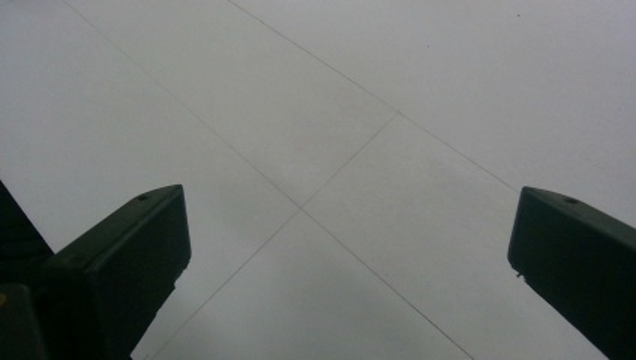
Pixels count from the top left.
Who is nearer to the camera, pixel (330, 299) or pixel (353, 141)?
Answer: pixel (330, 299)
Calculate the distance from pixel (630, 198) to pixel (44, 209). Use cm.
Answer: 34.0 cm
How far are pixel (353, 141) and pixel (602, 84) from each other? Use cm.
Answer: 18.1 cm
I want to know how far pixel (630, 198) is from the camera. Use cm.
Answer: 18.7 cm
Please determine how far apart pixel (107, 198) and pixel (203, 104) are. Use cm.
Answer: 8.4 cm
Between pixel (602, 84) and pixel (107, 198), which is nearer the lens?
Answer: pixel (107, 198)
